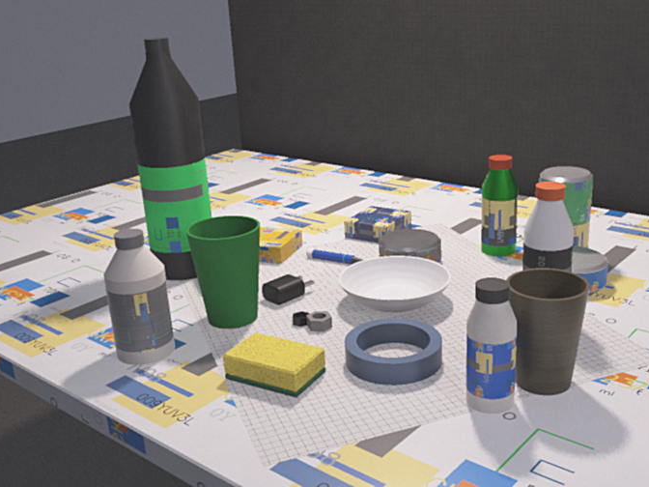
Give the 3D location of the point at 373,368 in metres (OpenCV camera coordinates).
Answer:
(0.048, 0.122, 0.753)

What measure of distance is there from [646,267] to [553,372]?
361 millimetres

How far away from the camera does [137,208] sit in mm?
1367

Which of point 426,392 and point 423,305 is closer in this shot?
point 426,392

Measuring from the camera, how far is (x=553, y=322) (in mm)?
683

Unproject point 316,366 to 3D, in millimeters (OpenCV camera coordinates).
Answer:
(-8, 122, 765)

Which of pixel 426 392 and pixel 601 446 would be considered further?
pixel 426 392

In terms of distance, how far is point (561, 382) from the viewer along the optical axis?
71.4cm

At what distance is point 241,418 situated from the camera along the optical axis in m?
0.714

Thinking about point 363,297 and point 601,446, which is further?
point 363,297

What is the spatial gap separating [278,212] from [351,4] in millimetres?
455

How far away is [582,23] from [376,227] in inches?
18.09

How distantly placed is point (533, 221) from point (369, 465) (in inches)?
12.95

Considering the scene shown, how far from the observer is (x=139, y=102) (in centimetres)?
96.7

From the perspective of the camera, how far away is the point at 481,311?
2.208 feet

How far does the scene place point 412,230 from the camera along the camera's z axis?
42.10 inches

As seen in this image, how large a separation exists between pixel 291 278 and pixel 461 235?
309 mm

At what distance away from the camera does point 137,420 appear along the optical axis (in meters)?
0.722

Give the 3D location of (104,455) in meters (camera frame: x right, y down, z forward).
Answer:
(-0.505, 0.487, 1.788)

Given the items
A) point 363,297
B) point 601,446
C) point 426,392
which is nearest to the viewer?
point 601,446

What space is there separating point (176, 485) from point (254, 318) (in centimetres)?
90.8

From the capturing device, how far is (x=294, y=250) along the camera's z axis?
43.67 inches

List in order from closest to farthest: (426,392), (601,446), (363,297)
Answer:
(601,446) < (426,392) < (363,297)
